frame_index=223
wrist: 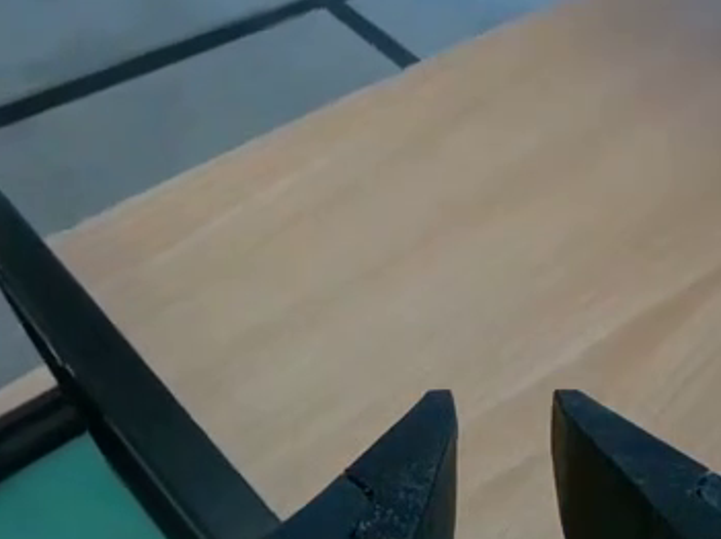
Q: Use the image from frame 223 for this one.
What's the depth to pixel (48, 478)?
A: 318 mm
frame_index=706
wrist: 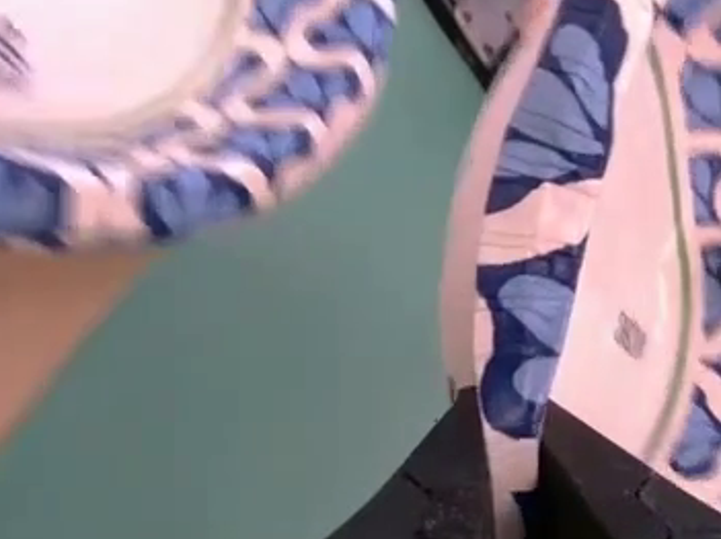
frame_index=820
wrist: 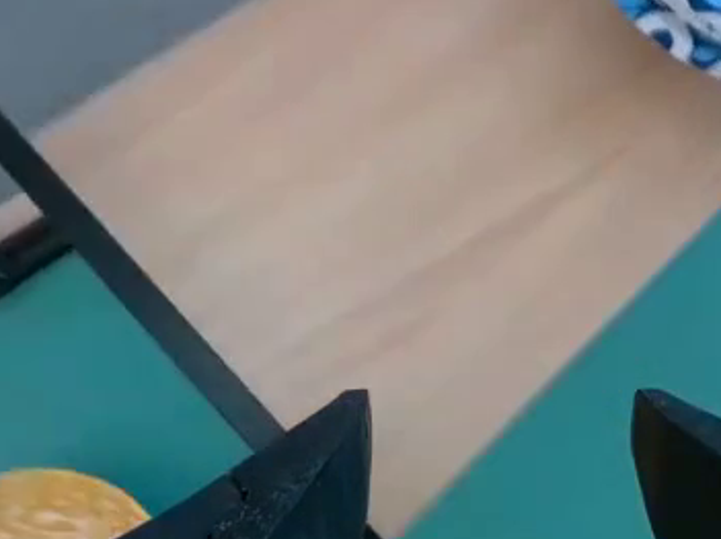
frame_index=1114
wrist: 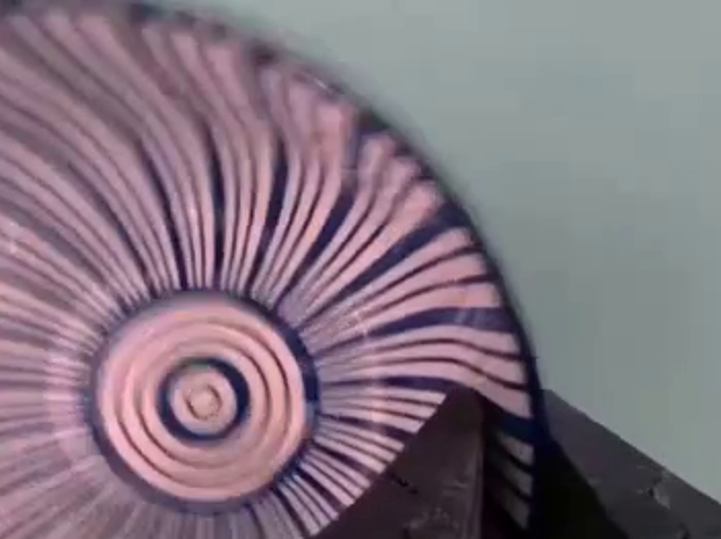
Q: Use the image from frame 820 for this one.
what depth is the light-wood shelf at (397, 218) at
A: 273 mm
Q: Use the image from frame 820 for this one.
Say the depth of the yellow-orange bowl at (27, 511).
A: 332 mm
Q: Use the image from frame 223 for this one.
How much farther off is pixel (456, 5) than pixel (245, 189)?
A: 1948 mm
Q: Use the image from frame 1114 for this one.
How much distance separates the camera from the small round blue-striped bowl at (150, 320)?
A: 138 mm
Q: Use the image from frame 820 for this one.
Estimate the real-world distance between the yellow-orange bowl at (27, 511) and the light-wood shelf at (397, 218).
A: 229 mm
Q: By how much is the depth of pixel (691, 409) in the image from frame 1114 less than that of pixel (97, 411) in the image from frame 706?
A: 190 mm
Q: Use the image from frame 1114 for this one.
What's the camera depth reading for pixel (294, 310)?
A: 134 mm
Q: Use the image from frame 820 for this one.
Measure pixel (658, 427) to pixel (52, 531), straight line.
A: 334 mm
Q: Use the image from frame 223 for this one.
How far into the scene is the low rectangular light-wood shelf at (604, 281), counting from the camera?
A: 225 mm
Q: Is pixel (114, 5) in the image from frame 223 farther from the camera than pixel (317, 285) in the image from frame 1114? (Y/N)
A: Y
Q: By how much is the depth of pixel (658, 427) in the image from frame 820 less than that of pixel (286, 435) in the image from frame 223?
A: 89 mm
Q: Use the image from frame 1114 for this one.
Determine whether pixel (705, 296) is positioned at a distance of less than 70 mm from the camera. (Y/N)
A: N
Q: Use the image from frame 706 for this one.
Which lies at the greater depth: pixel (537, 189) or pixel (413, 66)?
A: Pixel (413, 66)
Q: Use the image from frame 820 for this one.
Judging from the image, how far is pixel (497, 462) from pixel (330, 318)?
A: 188 mm
